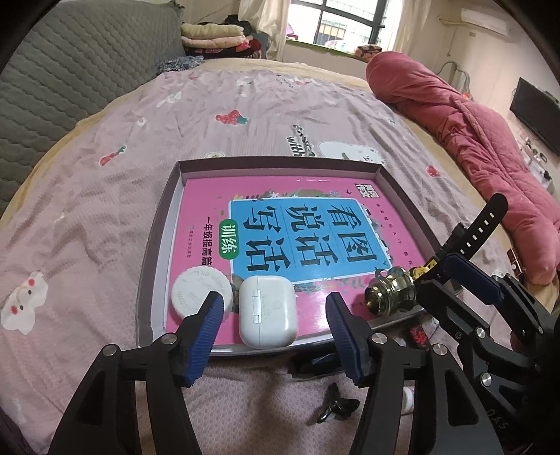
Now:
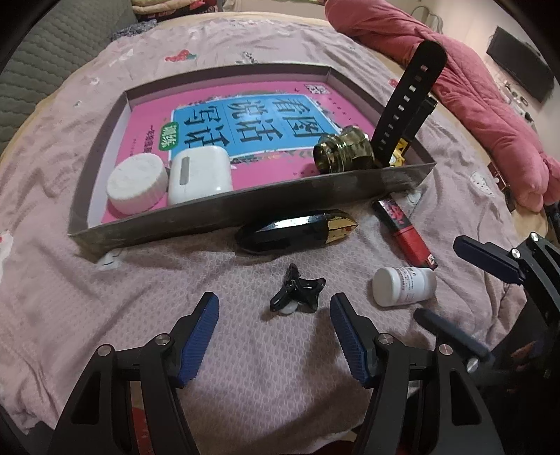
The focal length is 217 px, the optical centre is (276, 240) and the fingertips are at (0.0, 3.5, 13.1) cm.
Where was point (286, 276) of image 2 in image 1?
[328, 393]
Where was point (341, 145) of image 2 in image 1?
[390, 290]
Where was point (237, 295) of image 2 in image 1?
[289, 405]
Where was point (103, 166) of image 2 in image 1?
[159, 261]
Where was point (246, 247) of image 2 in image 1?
[303, 374]
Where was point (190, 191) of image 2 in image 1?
[265, 332]
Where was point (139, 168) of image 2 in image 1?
[205, 286]
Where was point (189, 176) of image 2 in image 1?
[262, 315]
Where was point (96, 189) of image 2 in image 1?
[155, 287]
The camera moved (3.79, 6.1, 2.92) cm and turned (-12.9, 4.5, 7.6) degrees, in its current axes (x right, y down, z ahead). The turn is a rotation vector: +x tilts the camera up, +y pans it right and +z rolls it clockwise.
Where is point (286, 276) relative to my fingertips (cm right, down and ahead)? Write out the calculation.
In image 1: (328, 393)
Lens distortion: too large to triangulate
Depth by eye ≈ 13.8 cm
Right of the camera = (x − centre x) × depth / focal length = (286 − 276) × 13.8 / 217 = 0.6 cm
Down from the camera = (y − centre y) × depth / focal length = (276 − 240) × 13.8 / 217 = 2.3 cm
From the fingertips = (right, down, depth) − fingertips = (0.6, 2.3, 13.8) − (0.0, 3.5, 13.1) = (0.6, -1.2, 0.7) cm
Is that point where the fingertips would close? maybe
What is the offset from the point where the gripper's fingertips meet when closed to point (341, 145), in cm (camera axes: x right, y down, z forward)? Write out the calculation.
In image 1: (390, 290)
Lens distortion: too large to triangulate
Depth by eye ≈ 13.6 cm
Right of the camera ≈ 4.5 cm
Down from the camera ≈ -6.6 cm
From the fingertips = (right, down, depth) − fingertips = (4.5, -6.6, 13.6) − (0.0, 3.5, 13.1) = (4.5, -10.1, 0.5) cm
Is that point where the fingertips would close? no
